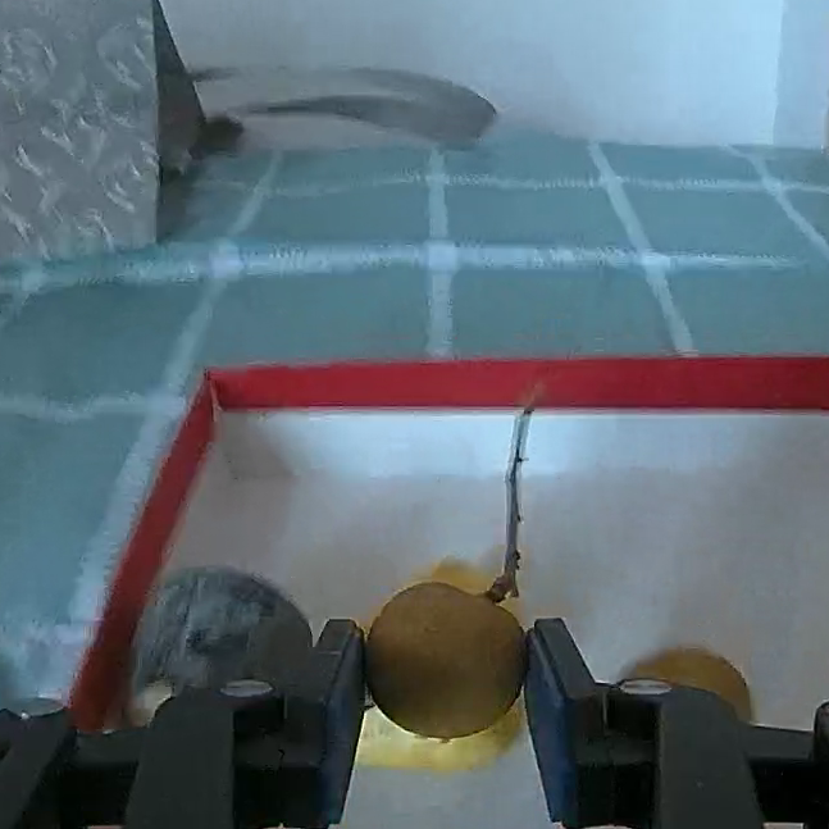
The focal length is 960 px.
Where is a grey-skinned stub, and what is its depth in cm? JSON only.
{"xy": [217, 625], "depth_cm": 17.8}
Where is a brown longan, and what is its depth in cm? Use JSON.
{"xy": [447, 673], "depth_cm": 13.7}
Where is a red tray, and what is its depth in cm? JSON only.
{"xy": [710, 382], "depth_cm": 26.5}
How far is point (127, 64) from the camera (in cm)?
38.0
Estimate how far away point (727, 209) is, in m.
0.46
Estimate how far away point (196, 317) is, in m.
0.36
